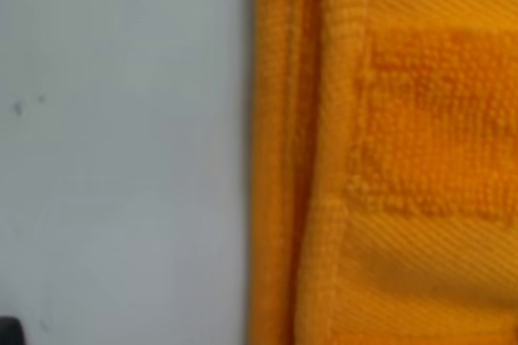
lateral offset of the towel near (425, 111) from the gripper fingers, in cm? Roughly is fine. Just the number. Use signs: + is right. +2
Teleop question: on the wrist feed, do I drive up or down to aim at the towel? up
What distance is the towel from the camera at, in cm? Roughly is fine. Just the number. 10
